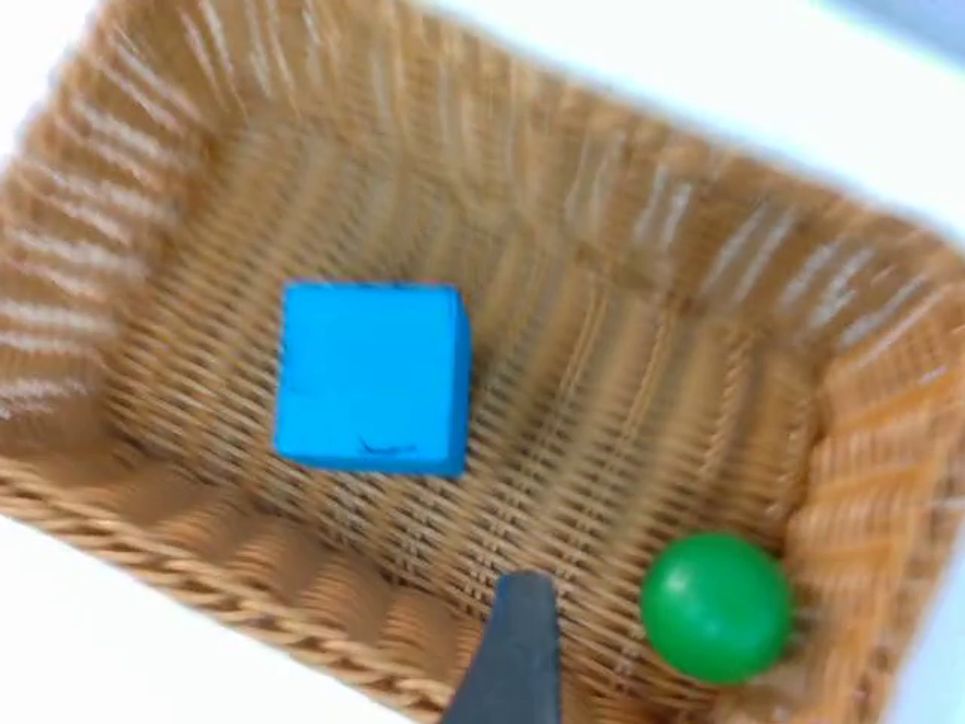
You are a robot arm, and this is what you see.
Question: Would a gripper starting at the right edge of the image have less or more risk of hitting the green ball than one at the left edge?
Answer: More.

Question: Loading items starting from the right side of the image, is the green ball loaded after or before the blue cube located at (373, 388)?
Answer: Before.

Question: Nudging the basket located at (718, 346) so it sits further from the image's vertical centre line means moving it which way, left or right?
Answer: Right.

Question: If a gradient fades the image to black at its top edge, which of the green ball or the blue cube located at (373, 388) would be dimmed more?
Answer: The blue cube.

